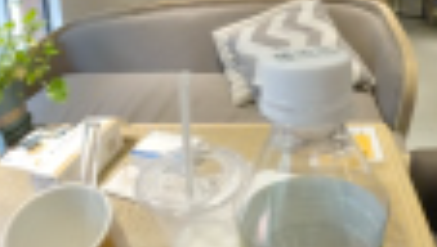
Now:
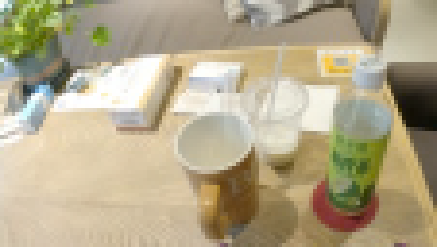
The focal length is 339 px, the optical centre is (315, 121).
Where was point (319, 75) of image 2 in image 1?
hidden
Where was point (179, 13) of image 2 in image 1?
[181, 92]
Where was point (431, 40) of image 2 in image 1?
out of view
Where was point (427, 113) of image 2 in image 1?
out of view
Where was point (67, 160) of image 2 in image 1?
out of view
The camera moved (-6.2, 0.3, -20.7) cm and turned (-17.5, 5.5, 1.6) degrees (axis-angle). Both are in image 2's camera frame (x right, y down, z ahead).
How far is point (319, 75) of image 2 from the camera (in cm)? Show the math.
Match in image 1: hidden, so can't triangulate
Depth ≈ 65.0 cm
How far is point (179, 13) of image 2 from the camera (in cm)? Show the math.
Match in image 1: (181, 92)
Lens distortion: too large to triangulate
Depth ≈ 128.0 cm
